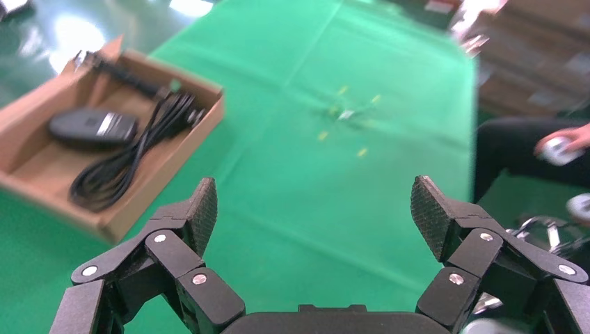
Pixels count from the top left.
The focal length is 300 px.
Can you tell me whether the surface at <81, 103> or the surface at <572, 69> is closer to the camera? Use a full sentence.
Between the surface at <81, 103> and the surface at <572, 69>, the one that comes first in depth is the surface at <81, 103>.

What is the distance between the camera and the surface at <69, 19>? Give it in inches. Use a full sentence.
The surface at <69, 19> lies at roughly 75.5 inches from the camera.

Give the depth of the surface at <128, 108> relative to the camera. Give it in inches. Use a full sentence.
The z-distance from the camera to the surface at <128, 108> is 18.5 inches.

Distance of the surface at <218, 122> from the lens? Give it in inches. Use a full sentence.
From the viewpoint of this photo, the surface at <218, 122> is 18.6 inches away.

Please tell me the depth of the surface at <167, 148> as seen from the camera. Give it in inches. Use a full sentence.
The distance from the camera to the surface at <167, 148> is 17.1 inches.

